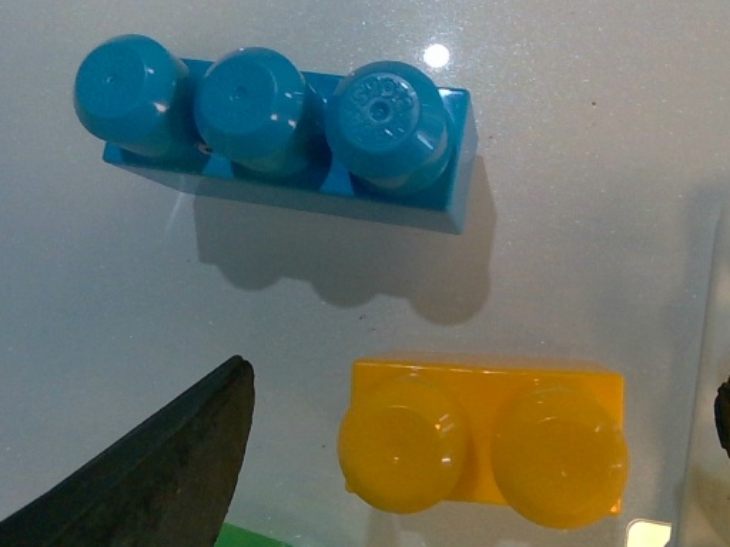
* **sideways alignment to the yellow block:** 0.9 cm right
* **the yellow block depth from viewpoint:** 11.4 cm
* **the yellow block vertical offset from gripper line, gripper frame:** 1.7 cm down
